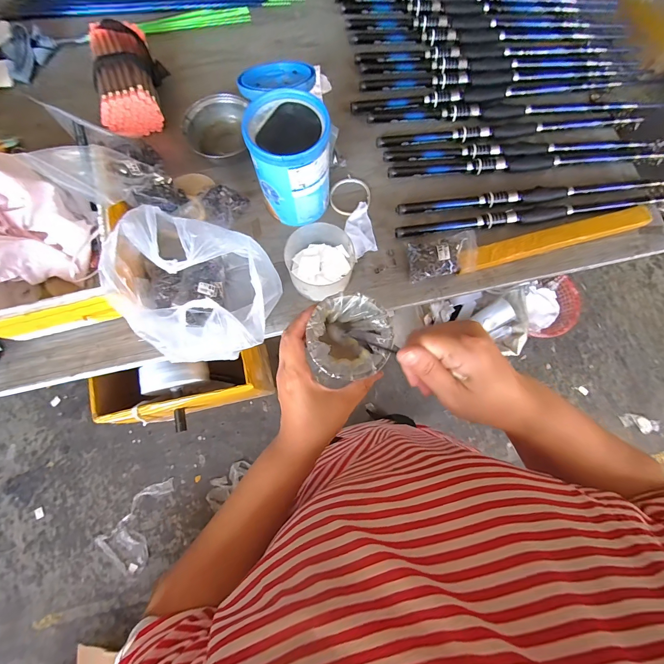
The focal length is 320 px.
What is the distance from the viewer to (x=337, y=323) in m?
0.322

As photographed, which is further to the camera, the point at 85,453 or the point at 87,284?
the point at 85,453

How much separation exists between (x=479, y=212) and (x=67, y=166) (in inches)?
27.98

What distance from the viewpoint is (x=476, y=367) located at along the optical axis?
22.0 cm

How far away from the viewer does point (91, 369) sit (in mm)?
556

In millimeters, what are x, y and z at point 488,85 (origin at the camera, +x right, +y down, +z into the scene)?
(338, -531, 696)

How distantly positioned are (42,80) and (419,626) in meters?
1.111

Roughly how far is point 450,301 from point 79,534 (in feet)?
5.056

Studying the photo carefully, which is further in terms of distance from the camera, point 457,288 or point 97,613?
point 97,613

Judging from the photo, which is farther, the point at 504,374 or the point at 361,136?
the point at 361,136

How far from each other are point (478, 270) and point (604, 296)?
1276 millimetres

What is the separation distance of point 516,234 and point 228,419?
115.9cm

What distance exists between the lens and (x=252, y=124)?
0.487 metres

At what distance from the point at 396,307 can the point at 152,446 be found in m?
1.176

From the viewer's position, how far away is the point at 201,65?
71.5cm

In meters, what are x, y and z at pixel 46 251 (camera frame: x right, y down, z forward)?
(-0.470, -0.133, 0.533)

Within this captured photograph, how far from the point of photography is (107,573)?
113.9 centimetres

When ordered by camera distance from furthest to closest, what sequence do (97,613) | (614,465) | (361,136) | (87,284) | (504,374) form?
(97,613), (361,136), (87,284), (614,465), (504,374)

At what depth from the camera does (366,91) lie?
69.0cm

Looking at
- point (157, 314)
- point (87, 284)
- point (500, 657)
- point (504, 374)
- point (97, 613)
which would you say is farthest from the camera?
point (97, 613)

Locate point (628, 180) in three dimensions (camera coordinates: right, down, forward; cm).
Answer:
(61.2, -31.3, 66.7)

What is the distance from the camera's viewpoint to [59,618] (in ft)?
3.591

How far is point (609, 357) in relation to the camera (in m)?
1.361
